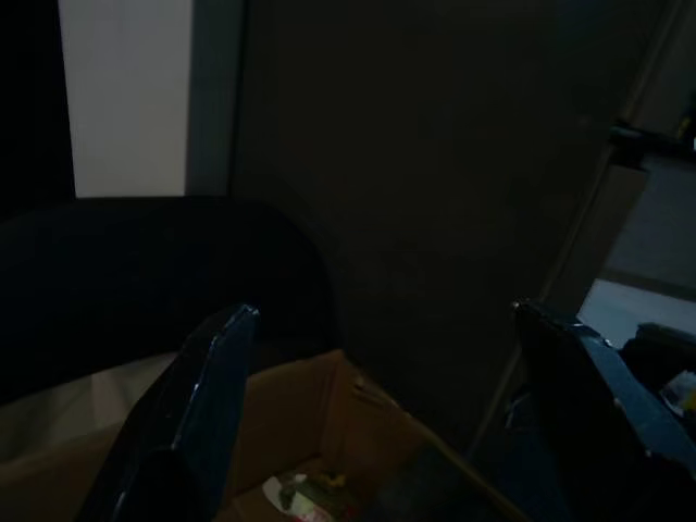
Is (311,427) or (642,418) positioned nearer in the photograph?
(642,418)

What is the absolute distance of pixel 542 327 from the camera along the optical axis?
0.303 ft

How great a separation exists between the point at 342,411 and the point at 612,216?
0.456 meters

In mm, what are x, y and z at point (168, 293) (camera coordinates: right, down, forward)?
(-199, 37, 478)

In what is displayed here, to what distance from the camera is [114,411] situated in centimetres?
42.0

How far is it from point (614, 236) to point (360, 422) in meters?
0.438

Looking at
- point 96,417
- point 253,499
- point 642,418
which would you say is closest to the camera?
point 642,418

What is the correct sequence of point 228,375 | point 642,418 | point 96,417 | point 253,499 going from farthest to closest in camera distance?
point 253,499, point 96,417, point 228,375, point 642,418

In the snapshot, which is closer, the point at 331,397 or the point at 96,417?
the point at 96,417

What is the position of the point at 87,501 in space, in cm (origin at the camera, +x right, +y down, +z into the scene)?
(-3.6, 3.4, 6.0)

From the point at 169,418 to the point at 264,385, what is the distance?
434 mm

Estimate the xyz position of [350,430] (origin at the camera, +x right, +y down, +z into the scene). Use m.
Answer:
(-0.001, 0.216, 0.555)

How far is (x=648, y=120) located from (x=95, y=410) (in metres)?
0.721

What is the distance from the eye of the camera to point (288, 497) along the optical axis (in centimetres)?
52.4

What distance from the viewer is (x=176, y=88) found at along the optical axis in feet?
1.957

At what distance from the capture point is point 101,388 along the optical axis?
0.442 m

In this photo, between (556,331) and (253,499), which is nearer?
(556,331)

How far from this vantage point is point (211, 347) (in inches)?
3.23

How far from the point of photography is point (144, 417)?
0.070 meters

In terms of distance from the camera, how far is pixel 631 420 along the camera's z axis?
0.066 meters

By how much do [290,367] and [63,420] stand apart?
0.724 feet

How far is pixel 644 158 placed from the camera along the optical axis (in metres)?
0.580

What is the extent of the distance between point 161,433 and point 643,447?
0.231 feet
